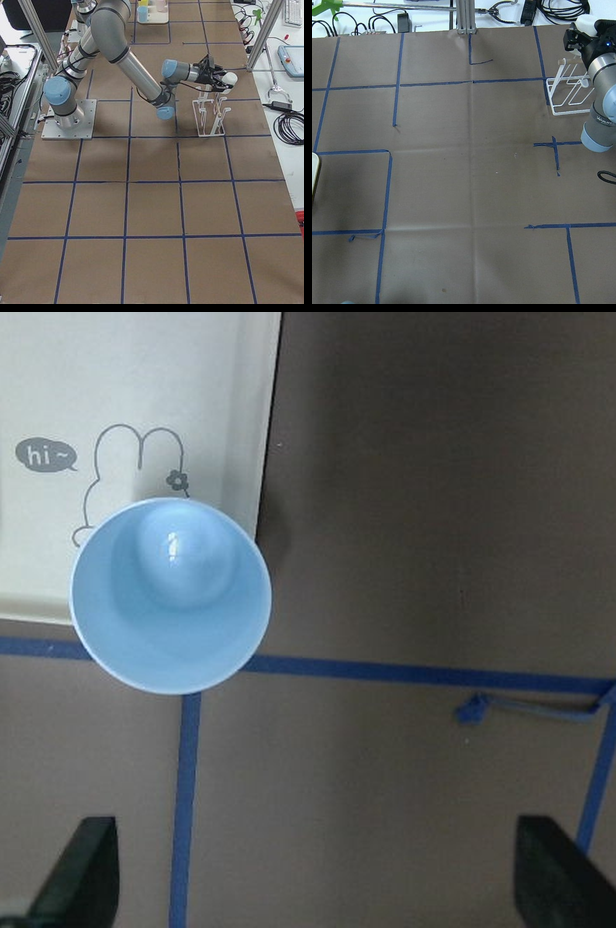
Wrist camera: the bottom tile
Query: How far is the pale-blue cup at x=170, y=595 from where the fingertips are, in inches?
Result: Measured at the fingertips, my distance to the pale-blue cup at x=170, y=595 is 7.3 inches.
